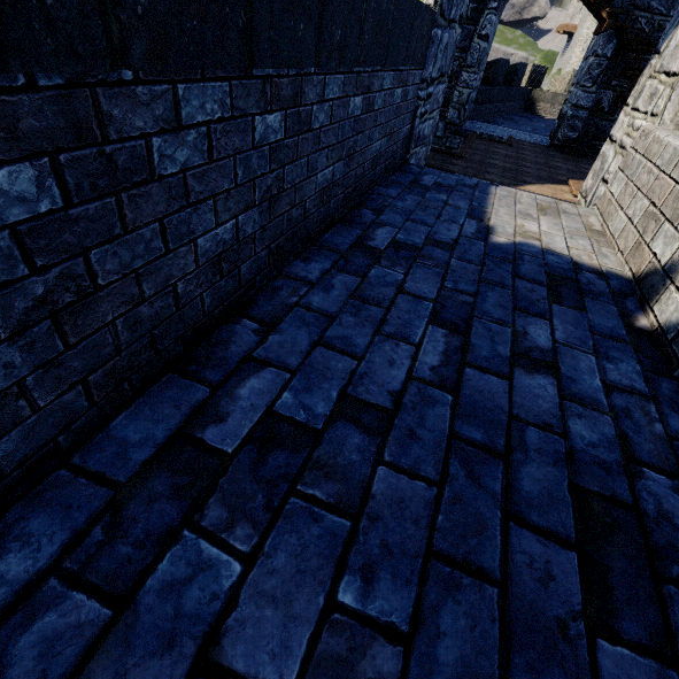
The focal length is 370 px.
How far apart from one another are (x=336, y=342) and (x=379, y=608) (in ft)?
4.04

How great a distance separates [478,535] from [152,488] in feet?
3.92

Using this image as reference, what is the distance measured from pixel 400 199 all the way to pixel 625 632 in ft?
12.5

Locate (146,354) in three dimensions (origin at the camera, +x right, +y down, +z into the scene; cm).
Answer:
(-85, 6, 165)

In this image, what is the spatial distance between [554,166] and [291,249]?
9051mm

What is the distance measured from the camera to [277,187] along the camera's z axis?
2.19 metres

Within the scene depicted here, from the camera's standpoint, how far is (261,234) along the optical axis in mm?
2209

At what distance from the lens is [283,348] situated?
6.45ft

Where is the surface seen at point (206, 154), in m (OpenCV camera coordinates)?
(-0.56, -0.79, 1.55)

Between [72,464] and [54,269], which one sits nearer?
[54,269]

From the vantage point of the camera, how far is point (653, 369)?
2288 mm

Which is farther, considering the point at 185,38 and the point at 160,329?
the point at 160,329

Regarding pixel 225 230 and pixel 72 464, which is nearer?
pixel 72 464

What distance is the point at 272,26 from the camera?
1.64 metres

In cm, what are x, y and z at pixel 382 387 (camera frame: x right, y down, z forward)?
(22, 24, 187)

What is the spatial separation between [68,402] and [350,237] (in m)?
2.34

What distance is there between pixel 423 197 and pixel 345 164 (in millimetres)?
1497

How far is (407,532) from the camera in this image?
1339 mm

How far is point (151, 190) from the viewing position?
4.44 ft

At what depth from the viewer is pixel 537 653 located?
112cm

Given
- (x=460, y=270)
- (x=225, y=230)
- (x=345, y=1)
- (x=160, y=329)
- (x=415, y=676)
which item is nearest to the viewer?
(x=415, y=676)

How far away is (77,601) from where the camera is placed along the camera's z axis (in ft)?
3.54

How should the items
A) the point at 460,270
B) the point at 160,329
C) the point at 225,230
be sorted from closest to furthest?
the point at 160,329, the point at 225,230, the point at 460,270
